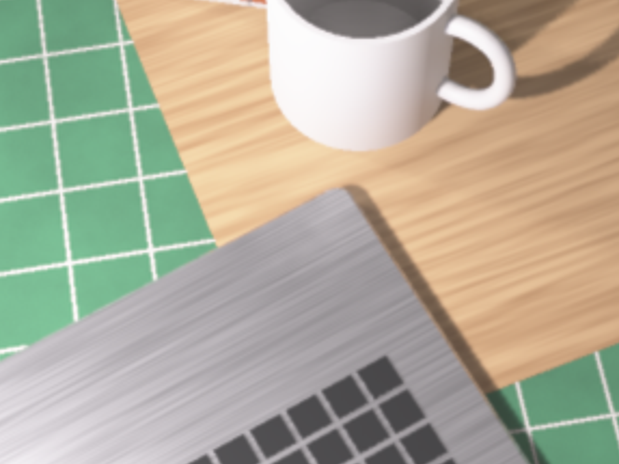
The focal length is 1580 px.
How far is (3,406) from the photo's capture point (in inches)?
28.66

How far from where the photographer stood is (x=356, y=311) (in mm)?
747

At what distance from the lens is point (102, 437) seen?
0.722 m

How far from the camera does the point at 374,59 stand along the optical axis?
2.356ft

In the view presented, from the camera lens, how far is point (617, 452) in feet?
2.397

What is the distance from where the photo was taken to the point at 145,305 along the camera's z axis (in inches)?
29.49
